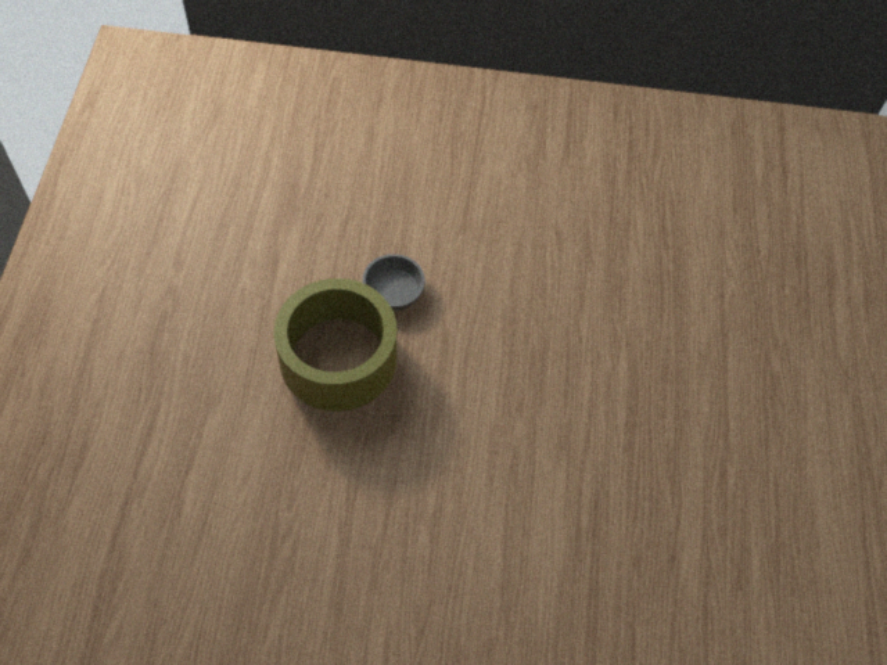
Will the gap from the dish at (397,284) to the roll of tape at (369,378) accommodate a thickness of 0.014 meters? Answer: no
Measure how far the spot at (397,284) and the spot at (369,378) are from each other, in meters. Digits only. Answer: 0.119
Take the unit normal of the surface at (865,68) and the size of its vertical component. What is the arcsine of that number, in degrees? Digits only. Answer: 0
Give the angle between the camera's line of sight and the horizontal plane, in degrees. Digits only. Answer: 60
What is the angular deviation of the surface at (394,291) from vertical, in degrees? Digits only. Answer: 90
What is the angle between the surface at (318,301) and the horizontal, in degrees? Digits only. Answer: 90
